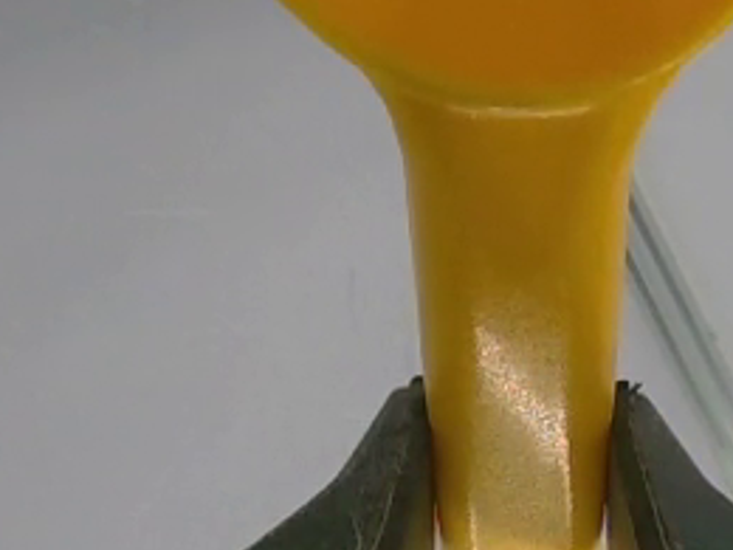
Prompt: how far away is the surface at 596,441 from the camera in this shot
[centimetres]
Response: 12.0cm

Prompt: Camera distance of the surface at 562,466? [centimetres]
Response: 12.1cm

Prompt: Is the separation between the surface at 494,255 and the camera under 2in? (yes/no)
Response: no

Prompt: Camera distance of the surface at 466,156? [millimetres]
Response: 101mm

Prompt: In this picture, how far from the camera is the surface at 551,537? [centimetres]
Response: 12.6cm

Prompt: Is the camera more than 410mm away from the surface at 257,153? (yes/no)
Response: yes

